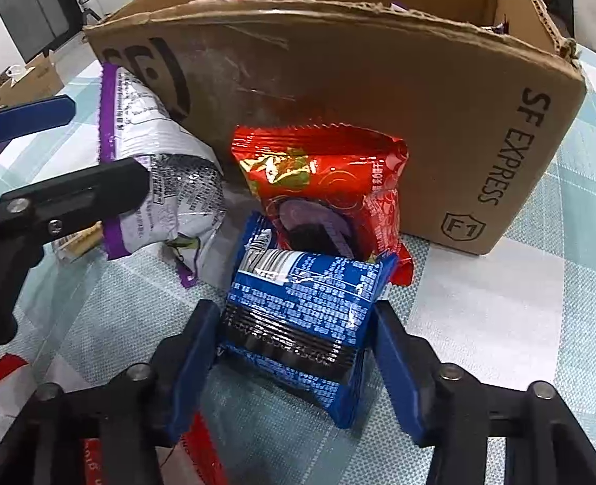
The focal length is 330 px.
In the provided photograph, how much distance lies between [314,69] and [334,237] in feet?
0.181

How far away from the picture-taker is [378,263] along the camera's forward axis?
0.352 feet

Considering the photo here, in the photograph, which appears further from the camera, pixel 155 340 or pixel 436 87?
pixel 155 340

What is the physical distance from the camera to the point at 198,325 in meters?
0.098

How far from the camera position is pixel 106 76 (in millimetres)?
116

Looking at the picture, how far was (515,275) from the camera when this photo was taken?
0.125 metres

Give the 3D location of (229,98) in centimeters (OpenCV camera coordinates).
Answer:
(-2.6, -5.5, 11.7)

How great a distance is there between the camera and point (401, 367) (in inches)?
3.15

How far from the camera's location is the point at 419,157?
103 millimetres

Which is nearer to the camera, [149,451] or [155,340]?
[149,451]

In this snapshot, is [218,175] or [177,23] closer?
[177,23]

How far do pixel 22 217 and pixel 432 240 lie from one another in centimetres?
15.1

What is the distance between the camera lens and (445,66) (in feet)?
0.234

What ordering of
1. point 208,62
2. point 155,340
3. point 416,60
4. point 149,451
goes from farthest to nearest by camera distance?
point 155,340 → point 208,62 → point 416,60 → point 149,451

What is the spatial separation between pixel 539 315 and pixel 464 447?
9.5 cm

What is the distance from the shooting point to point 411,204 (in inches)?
4.94

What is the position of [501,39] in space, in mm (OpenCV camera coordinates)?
(49, -48, 58)

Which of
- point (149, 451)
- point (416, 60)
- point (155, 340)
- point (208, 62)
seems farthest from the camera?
point (155, 340)

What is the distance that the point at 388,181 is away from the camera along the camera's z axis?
92 mm

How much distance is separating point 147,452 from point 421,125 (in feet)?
0.361

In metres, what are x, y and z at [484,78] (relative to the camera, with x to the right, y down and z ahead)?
(0.049, -0.042, 0.068)

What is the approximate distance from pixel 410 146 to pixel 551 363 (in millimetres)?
108

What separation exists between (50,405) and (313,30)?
120 mm
